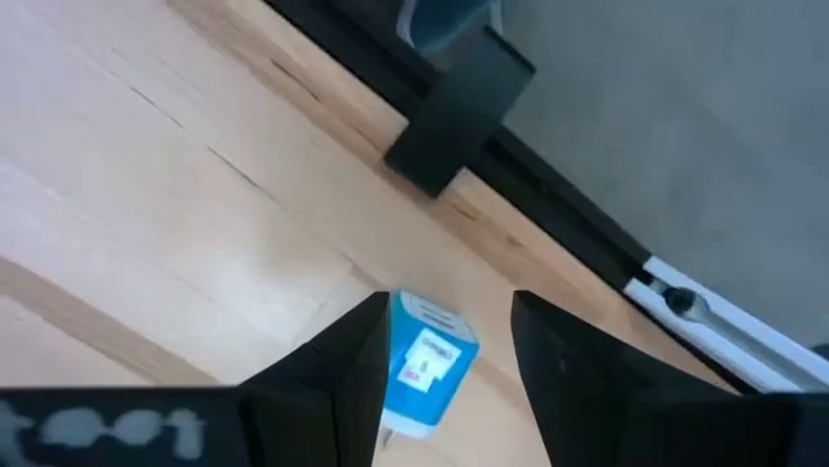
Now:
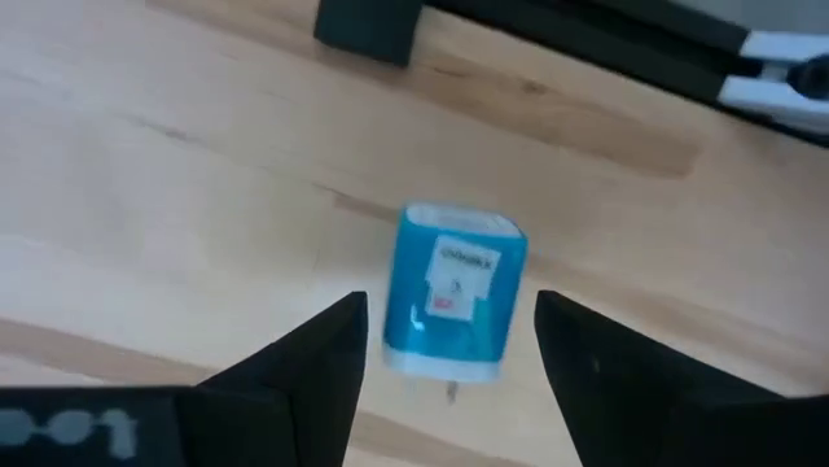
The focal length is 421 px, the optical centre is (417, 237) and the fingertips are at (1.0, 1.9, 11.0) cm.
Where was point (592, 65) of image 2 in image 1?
[553, 240]
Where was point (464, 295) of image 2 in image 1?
[427, 373]
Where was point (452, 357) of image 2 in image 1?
[404, 414]
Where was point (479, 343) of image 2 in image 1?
[426, 410]
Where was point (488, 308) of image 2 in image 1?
[440, 387]
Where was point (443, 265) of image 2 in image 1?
[420, 349]
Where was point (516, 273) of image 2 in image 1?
[465, 367]
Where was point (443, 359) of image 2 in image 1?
[397, 414]
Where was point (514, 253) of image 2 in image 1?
[468, 354]
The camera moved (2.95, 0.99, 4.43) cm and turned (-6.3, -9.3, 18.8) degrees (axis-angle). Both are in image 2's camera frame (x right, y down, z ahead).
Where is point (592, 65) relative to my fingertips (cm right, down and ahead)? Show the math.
Same point in image 1: (553, 240)
Lens distortion: small
Without the rotation = (553, 240) rotated by (6.3, 9.3, -18.8) degrees = (619, 133)
Shift in y = 133 - 65 = 68 px
Pixels from centre = 133 - 237 = -104 px
Depth = (focal length * move down - pixels from centre * move ahead) / shift = (421 * 0.99 - (-104) * 4.43) / 68 = (416.79 - (-460.72)) / 68 = 877.51 / 68 = 12.9 cm
Right of the camera = (x - centre x) * depth / focal length = (592 - 417) * 12.9 / 421 = 5.4 cm
Down from the camera = (y - centre y) * depth / focal length = (65 - 237) * 12.9 / 421 = -5.3 cm
Offset = (right, down, depth) - fingertips = (5.4, -5.3, 12.9) - (1.0, 1.9, 11.0) = (4.4, -7.2, 1.9) cm
Between the fingers? no
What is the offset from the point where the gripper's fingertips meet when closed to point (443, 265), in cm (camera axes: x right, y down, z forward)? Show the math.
Same point in image 1: (420, 349)
Lens distortion: small
Without the rotation = (420, 349) rotated by (6.3, 9.3, -18.8) degrees = (516, 285)
Shift in x = 516 - 443 = 73 px
Pixels from centre = 516 - 417 = 99 px
Depth = (focal length * move right - pixels from centre * move ahead) / shift = (421 * 2.95 - 99 * 4.43) / 73 = (1241.95 - 438.57) / 73 = 803.38 / 73 = 11.0 cm
Right of the camera = (x - centre x) * depth / focal length = (443 - 417) * 11.0 / 421 = 0.7 cm
Down from the camera = (y - centre y) * depth / focal length = (265 - 237) * 11.0 / 421 = 0.7 cm
Offset = (right, down, depth) - fingertips = (0.7, 0.7, 11.0) - (1.0, 1.9, 11.0) = (-0.3, -1.2, 0.0) cm
Between the fingers? maybe
